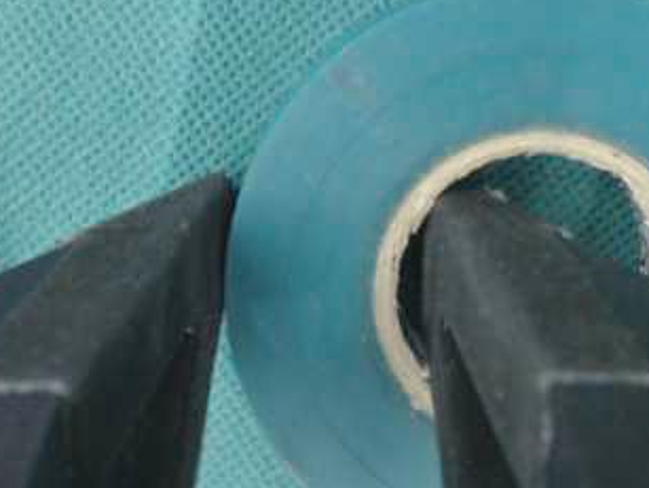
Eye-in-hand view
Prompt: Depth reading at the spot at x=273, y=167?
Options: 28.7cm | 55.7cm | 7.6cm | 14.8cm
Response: 14.8cm

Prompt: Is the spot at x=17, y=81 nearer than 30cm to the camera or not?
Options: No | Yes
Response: Yes

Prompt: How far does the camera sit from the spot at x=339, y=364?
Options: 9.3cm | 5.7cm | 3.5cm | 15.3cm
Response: 15.3cm

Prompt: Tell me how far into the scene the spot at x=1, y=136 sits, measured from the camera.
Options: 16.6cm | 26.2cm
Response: 16.6cm

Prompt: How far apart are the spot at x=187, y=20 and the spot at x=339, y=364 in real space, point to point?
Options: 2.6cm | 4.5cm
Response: 4.5cm

